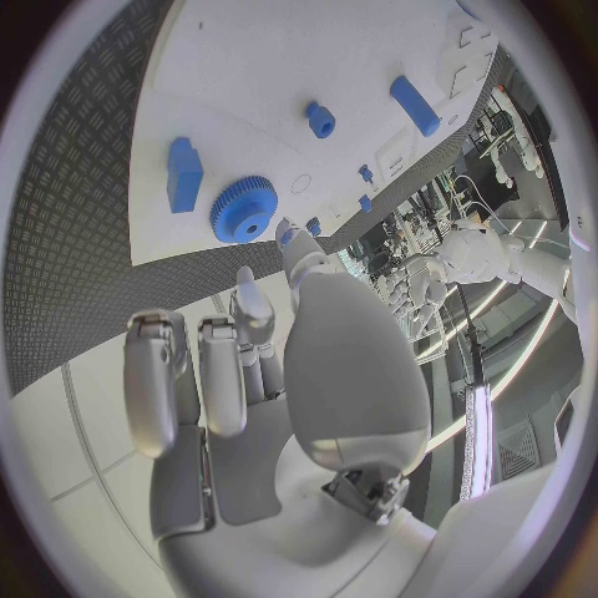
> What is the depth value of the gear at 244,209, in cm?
~11.6 cm
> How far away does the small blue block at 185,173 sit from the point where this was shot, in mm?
~55 mm
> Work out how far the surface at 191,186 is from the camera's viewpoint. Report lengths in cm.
~6.1 cm
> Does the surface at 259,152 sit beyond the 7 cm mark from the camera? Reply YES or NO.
YES
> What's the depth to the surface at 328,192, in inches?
~8.0 in
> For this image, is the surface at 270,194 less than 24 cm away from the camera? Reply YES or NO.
YES
